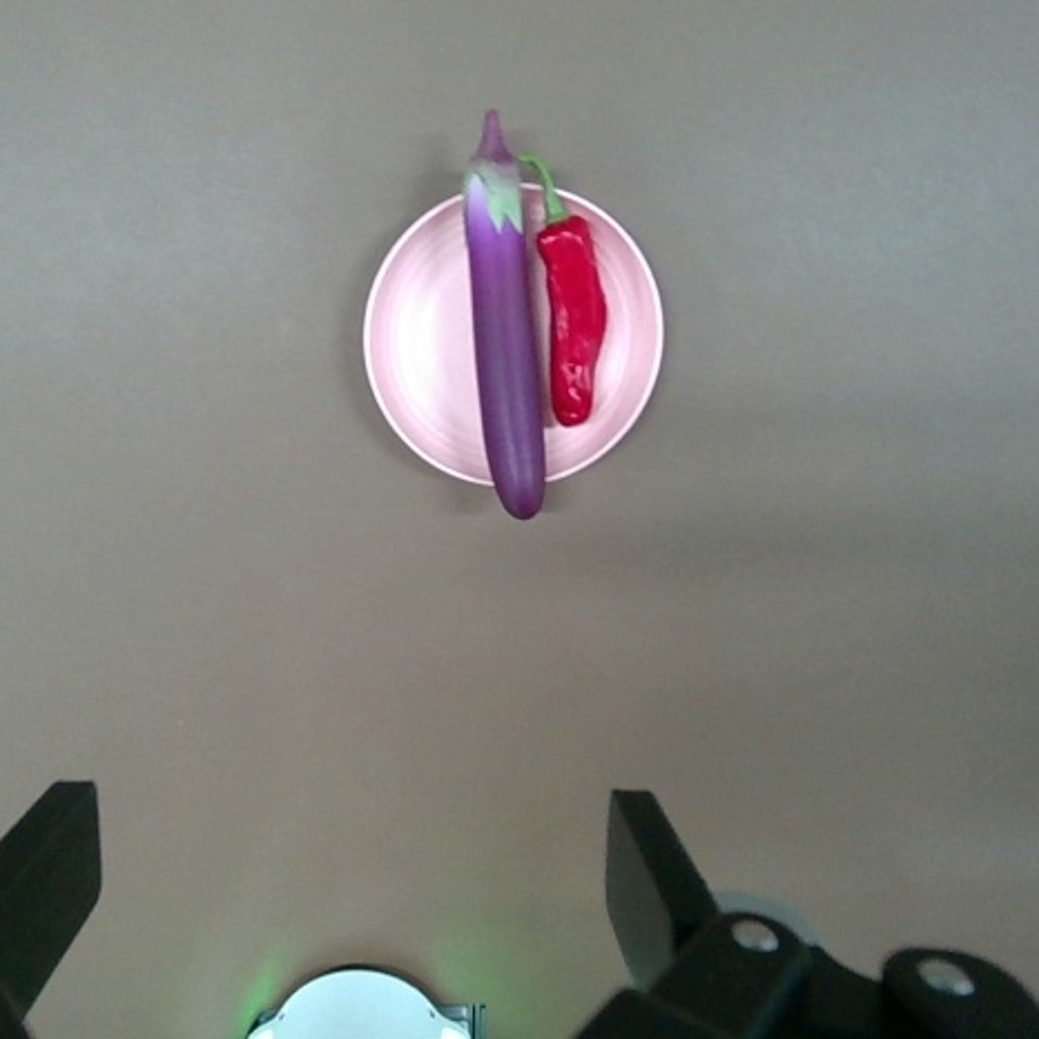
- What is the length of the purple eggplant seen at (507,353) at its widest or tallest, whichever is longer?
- 9.8 in end to end.
